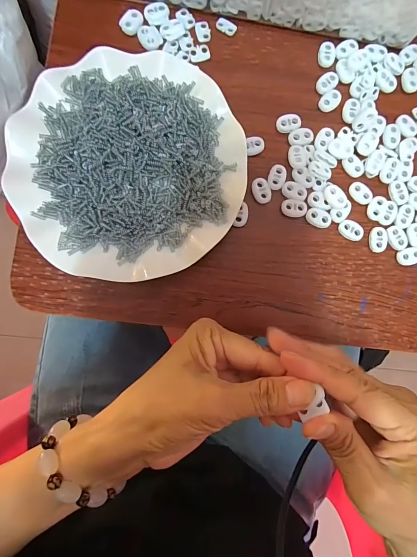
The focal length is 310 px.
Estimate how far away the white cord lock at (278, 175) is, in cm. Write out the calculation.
Opposite edges: (276, 164), (276, 190)
Physical span ≈ 2.3 cm
Span in pixels = 190 − 164 = 26 px
Distance from the camera = focal length × physical span / span in pixels = 310 × 2.3 / 26 = 27.4 cm
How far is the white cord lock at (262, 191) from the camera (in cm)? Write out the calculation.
Opposite edges: (261, 177), (261, 204)
Physical span ≈ 2.4 cm
Span in pixels = 204 − 177 = 27 px
Distance from the camera = focal length × physical span / span in pixels = 310 × 2.4 / 27 = 27.6 cm
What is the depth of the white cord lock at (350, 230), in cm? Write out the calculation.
Opposite edges: (339, 224), (362, 237)
Physical span ≈ 2.4 cm
Span in pixels = √((362 − 339)² + (237 − 224)²) = 26 px
Distance from the camera = focal length × physical span / span in pixels = 310 × 2.4 / 26 = 28.6 cm
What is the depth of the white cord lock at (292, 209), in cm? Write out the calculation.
Opposite edges: (280, 208), (307, 208)
Physical span ≈ 2.4 cm
Span in pixels = 307 − 280 = 27 px
Distance from the camera = focal length × physical span / span in pixels = 310 × 2.4 / 27 = 27.6 cm
